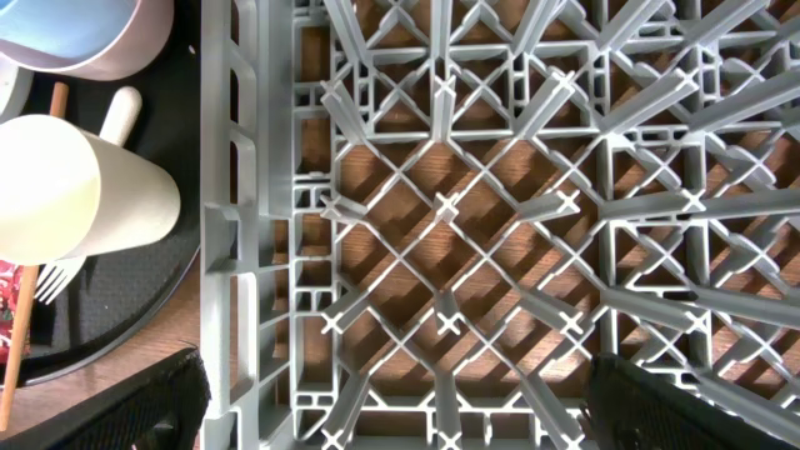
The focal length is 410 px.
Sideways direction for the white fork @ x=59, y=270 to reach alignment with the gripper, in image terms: right.
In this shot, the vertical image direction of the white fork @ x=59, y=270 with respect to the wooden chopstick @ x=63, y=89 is down.
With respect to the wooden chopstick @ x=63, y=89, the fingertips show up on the right side of the frame.
